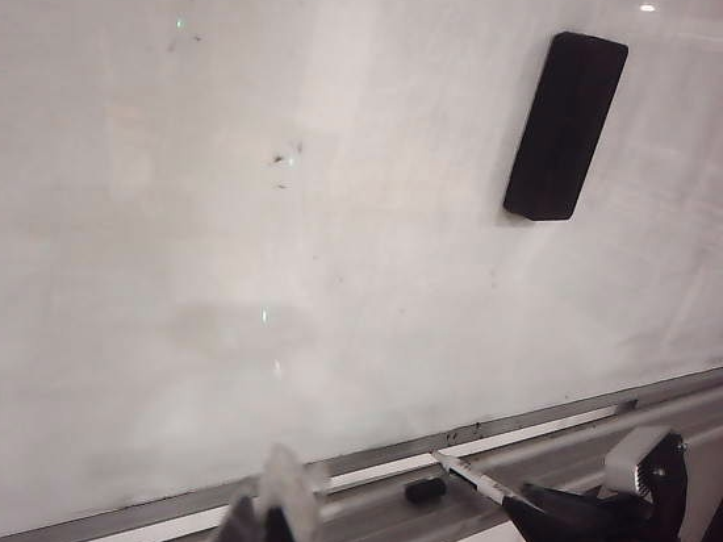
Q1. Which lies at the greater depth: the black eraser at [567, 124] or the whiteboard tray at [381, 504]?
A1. whiteboard tray

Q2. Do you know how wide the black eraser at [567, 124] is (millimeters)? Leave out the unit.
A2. 55

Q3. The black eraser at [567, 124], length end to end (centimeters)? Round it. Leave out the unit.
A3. 12

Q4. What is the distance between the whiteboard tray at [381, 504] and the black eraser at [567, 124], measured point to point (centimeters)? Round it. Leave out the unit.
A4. 32

